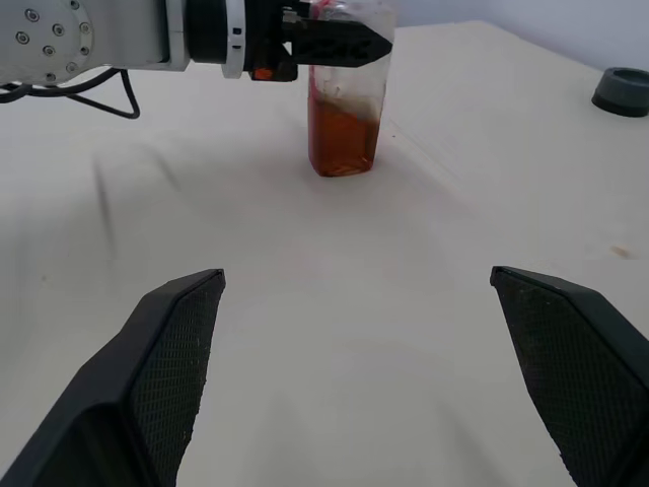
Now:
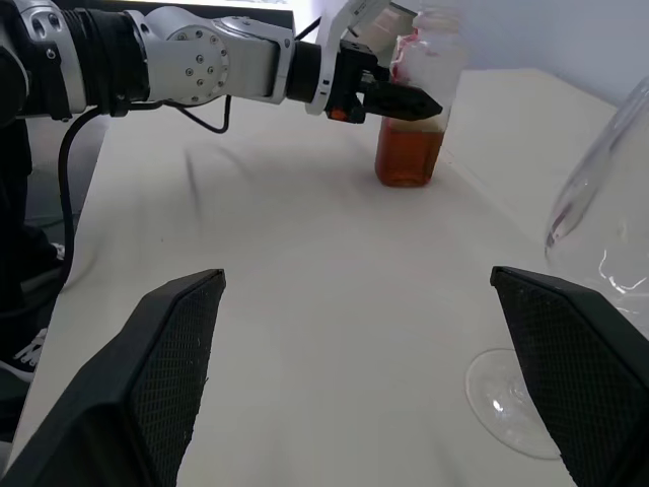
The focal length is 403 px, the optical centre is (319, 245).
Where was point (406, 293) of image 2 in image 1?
[354, 306]
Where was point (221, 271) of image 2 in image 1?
on the gripper
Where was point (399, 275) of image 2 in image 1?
[345, 284]
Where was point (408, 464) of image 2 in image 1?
out of view
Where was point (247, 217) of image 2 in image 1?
[168, 230]
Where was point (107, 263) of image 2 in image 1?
out of view
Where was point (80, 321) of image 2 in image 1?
out of view
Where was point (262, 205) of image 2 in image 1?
[185, 213]
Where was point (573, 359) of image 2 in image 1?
on the gripper
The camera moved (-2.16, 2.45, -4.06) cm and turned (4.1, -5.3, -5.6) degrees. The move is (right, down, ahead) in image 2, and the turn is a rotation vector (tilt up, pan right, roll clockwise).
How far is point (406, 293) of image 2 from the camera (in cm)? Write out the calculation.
Same point in image 1: (354, 306)
Lens distortion: small
With the camera's turn undone = (354, 306) rotated by (-4.1, 5.3, 5.6) degrees = (385, 342)
Shift in y = 342 - 293 = 49 px
Pixels from centre = 342 - 245 = 97 px
Depth = (focal length · move down - pixels from centre · move ahead) / shift = (403 · 2.45 - 97 · (-4.06)) / 49 = (987.35 - (-393.82)) / 49 = 1381.17 / 49 = 28.2 cm
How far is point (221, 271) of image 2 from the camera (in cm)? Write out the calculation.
Same point in image 1: it moves with the camera, so can't triangulate
Depth ≈ 9.9 cm
